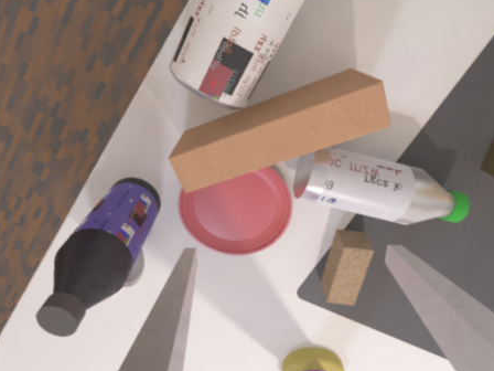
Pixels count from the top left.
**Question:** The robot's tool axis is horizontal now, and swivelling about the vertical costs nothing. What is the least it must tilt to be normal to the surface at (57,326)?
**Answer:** 90 deg.

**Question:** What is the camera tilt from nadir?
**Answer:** 26 deg.

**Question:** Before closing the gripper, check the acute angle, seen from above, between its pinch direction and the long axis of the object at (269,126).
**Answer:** 19 deg.

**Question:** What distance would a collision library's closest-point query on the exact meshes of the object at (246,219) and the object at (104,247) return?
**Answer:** 0.023 metres.

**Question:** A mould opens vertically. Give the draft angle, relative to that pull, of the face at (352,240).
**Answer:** 0 deg.

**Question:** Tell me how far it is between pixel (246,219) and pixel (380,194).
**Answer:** 0.148 metres.

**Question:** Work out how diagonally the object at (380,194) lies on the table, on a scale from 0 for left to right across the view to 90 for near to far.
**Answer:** 15 deg.

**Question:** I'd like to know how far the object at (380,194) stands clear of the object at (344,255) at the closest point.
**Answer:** 0.039 metres.

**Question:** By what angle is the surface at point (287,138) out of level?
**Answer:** 0 deg.

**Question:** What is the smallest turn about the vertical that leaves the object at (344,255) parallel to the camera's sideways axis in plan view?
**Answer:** 83 deg.

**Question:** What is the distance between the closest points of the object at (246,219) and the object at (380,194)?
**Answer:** 0.009 metres.

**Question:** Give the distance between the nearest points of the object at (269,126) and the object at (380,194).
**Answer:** 0.014 metres.

